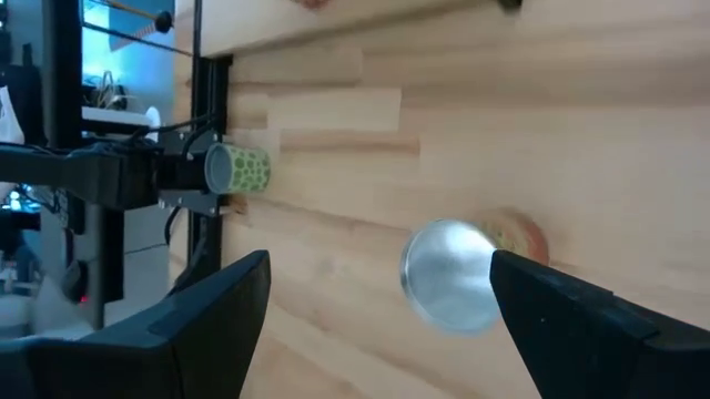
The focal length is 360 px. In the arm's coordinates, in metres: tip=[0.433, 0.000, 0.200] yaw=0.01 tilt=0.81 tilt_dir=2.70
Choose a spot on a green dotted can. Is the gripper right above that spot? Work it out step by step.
Green dotted can: at (237, 166)
Where the gripper would land: (559, 219)
Error right in the picture ≈ -0.335 m
Error up in the picture ≈ 0.048 m
Picture right, in the arm's axes = (cos(yaw), sin(yaw)) = (cos(0.01), sin(0.01)) = (1.000, 0.010)
Picture up, in the arm's axes = (-sin(yaw), cos(yaw)) = (-0.010, 1.000)
Move = error right × picture right + error up × picture up = -0.335 × (1.000, 0.010) + 0.048 × (-0.010, 1.000) = (-0.335, 0.045) m
Goal = tip + move = (0.433, 0.000) + (-0.335, 0.045) = (0.098, 0.045) m
Length of the move = √((-0.335)² + 0.045²) = 0.338 m
Lined up (within 0.02 m)? 0.338 ≥ 0.02, so no
